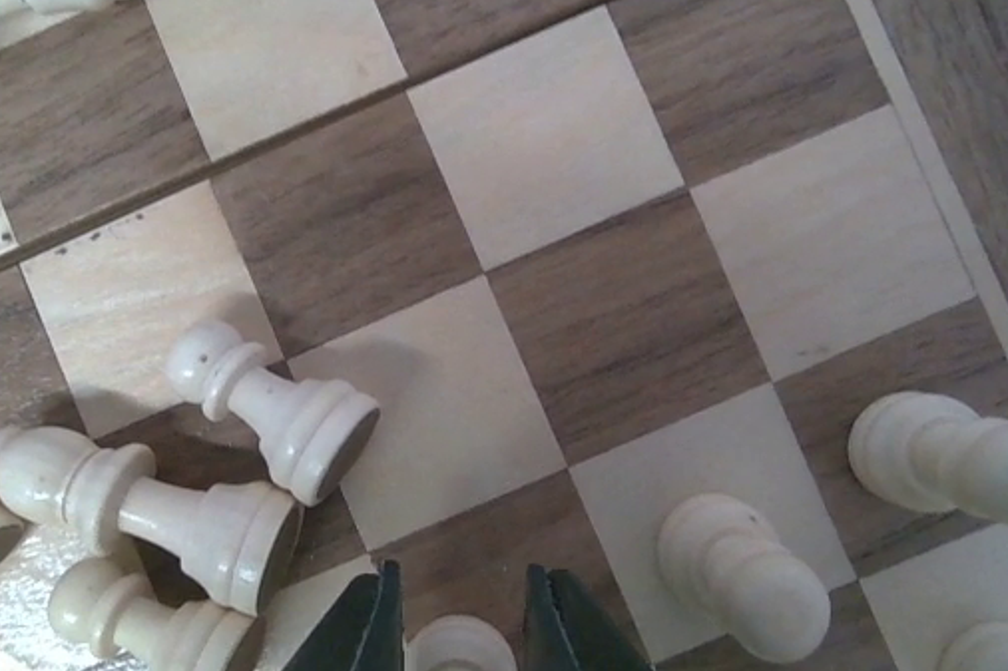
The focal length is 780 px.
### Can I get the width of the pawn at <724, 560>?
12 mm

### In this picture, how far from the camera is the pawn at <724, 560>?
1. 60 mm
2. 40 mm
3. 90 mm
3

